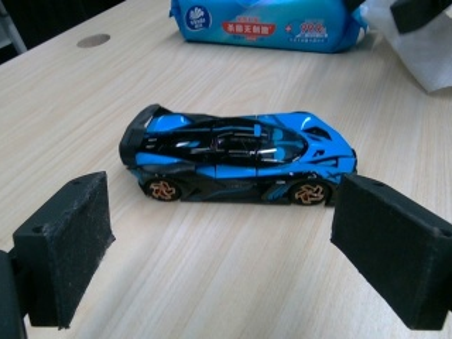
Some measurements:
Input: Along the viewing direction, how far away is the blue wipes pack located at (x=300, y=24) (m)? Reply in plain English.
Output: From the lens, the blue wipes pack located at (x=300, y=24) is about 0.315 m away.
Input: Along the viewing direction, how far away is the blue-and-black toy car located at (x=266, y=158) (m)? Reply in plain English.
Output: From the lens, the blue-and-black toy car located at (x=266, y=158) is about 0.187 m away.
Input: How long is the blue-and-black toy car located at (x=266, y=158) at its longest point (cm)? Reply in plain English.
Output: The longest side of the blue-and-black toy car located at (x=266, y=158) is approximately 14.9 cm.
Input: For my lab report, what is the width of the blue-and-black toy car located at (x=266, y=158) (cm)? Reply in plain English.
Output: In reality, the blue-and-black toy car located at (x=266, y=158) is 5.6 cm wide.
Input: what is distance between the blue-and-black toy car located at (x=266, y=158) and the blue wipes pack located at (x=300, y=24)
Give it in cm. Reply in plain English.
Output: The blue-and-black toy car located at (x=266, y=158) and the blue wipes pack located at (x=300, y=24) sit about 20.3 cm from each other.
